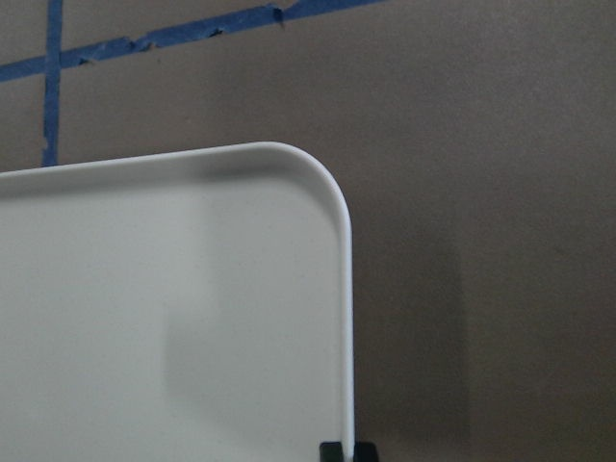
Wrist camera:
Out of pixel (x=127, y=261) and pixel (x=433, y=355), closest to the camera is pixel (x=433, y=355).
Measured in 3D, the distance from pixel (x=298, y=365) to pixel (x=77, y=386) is 108 millimeters.
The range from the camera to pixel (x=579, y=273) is 157 millimeters.
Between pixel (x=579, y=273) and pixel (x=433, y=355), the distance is 59 millimeters.
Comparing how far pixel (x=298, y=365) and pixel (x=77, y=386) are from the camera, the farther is pixel (x=77, y=386).
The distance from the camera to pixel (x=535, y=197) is 164 millimeters.
